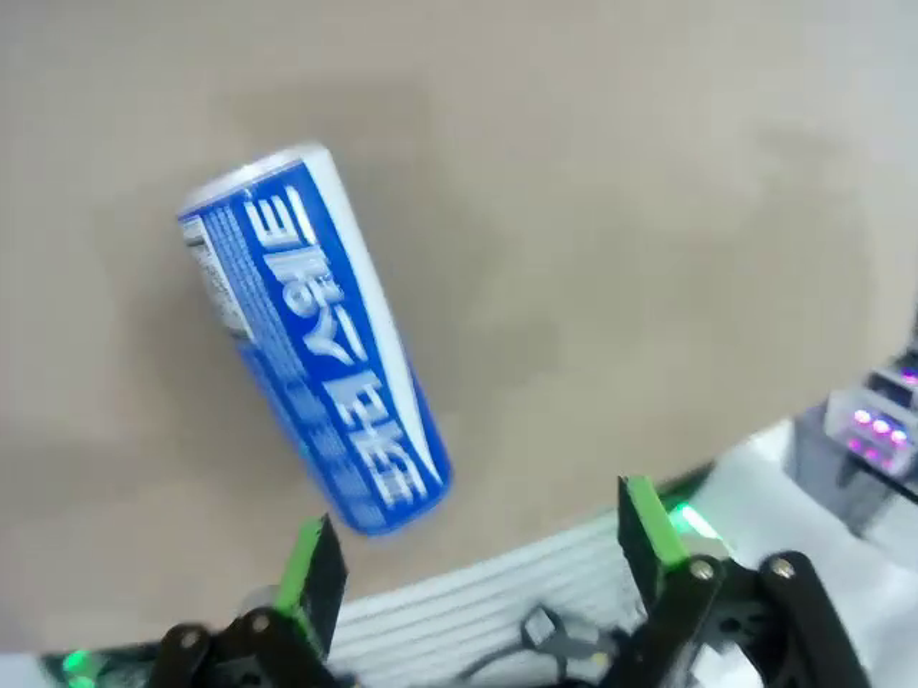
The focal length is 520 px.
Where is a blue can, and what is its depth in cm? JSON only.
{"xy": [273, 232], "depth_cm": 13.5}
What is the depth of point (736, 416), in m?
0.315
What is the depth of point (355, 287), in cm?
15.1
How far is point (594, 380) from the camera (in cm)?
25.8
